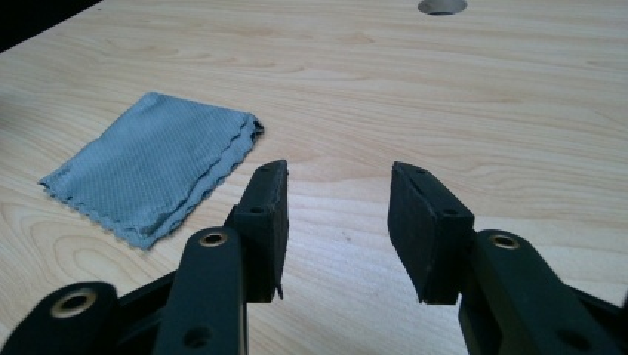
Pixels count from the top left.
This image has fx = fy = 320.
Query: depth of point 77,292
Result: It's 57 millimetres away.
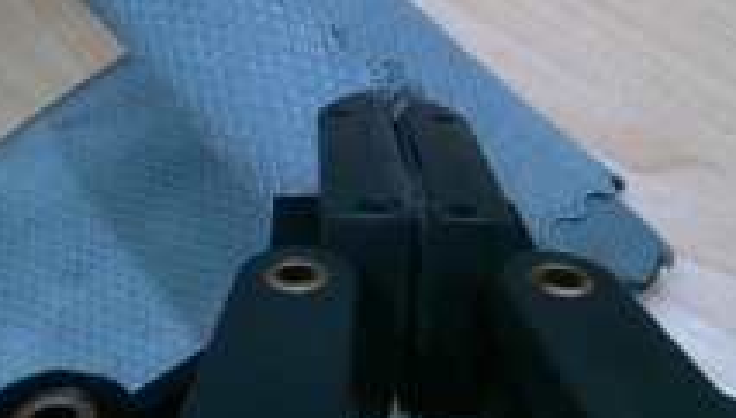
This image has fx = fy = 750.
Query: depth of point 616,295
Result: It's 71 millimetres away.
